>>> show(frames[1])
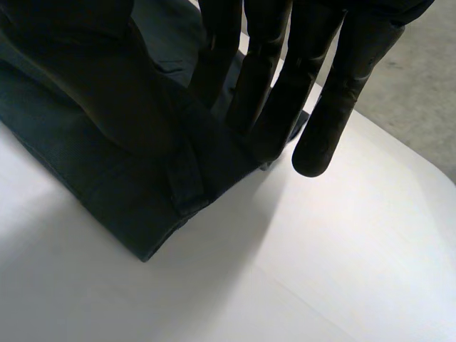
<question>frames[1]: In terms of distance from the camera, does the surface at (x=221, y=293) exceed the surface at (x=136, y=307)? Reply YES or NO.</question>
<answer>YES</answer>
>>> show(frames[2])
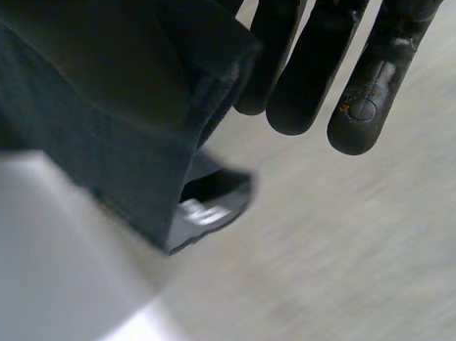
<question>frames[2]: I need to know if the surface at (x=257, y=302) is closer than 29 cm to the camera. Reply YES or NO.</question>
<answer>NO</answer>
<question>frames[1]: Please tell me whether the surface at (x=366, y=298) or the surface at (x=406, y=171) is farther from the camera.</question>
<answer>the surface at (x=406, y=171)</answer>
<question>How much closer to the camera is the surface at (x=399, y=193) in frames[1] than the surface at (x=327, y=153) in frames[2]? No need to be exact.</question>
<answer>15 cm</answer>
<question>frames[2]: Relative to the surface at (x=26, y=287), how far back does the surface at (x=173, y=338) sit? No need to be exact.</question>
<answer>12 cm</answer>
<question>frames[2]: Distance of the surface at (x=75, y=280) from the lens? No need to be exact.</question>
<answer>54 cm</answer>
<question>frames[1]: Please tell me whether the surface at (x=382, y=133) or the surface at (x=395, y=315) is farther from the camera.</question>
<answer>the surface at (x=382, y=133)</answer>
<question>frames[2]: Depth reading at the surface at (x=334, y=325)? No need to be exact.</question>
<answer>56 cm</answer>
